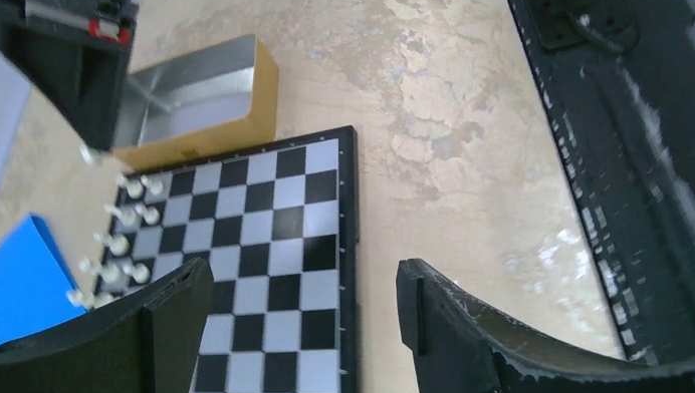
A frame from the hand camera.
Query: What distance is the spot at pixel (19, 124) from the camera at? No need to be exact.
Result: 0.65 m, roughly.
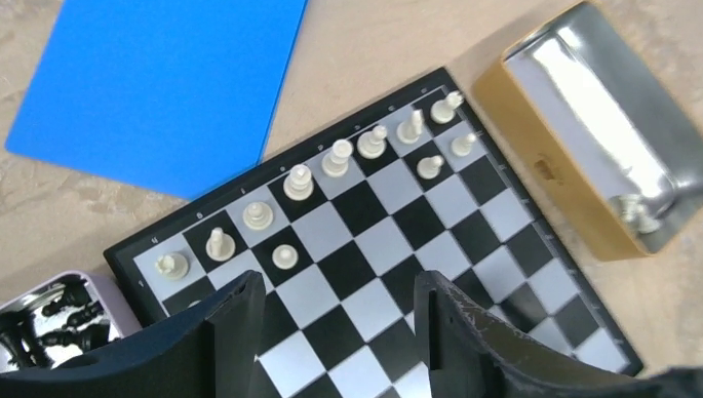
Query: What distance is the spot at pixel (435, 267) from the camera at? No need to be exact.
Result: 0.31 m, roughly.
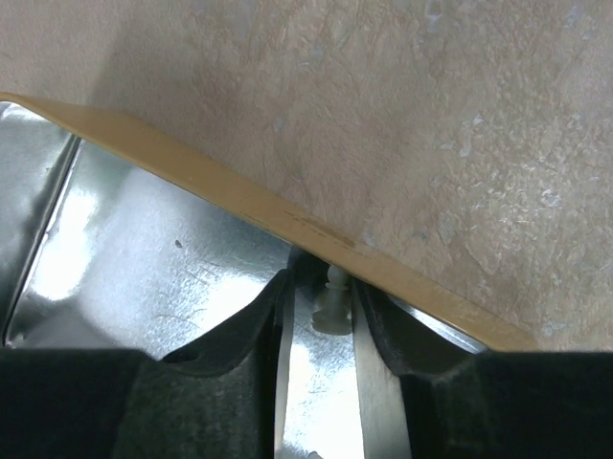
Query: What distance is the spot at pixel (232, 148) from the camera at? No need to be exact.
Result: 0.15 m, roughly.
